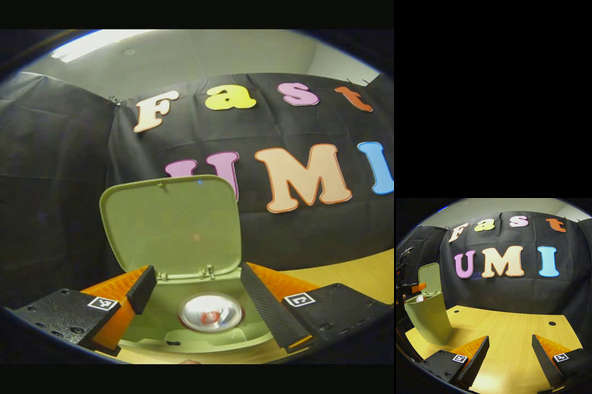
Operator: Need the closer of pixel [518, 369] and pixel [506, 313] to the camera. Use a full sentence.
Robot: Between pixel [506, 313] and pixel [518, 369], the nearer to the camera turns out to be pixel [518, 369].
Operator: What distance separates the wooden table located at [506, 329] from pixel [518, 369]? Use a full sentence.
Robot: The 3D distance between the wooden table located at [506, 329] and pixel [518, 369] comes to 31.4 centimetres.
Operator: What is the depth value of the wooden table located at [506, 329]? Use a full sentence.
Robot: By my estimate, the wooden table located at [506, 329] is 51.7 centimetres from the camera.
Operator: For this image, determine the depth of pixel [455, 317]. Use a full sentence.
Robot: From where the picture was taken, pixel [455, 317] is about 71.0 centimetres away.
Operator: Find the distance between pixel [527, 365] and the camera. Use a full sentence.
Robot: Measured from the camera, pixel [527, 365] is 22.4 centimetres away.
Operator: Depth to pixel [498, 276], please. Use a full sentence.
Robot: In camera coordinates, pixel [498, 276] has a depth of 73.8 centimetres.
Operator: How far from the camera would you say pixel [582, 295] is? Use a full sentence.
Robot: By my estimate, pixel [582, 295] is 48.3 centimetres from the camera.
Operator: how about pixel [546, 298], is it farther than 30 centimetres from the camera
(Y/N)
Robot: Y
